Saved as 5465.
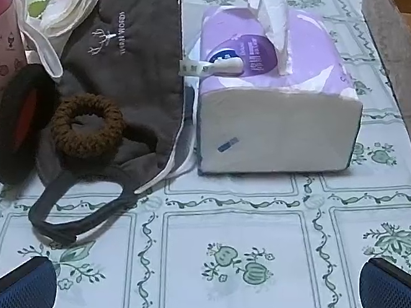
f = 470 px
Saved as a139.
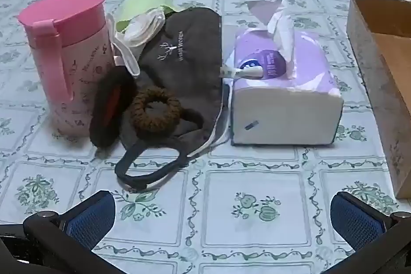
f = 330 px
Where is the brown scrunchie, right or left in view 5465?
Left.
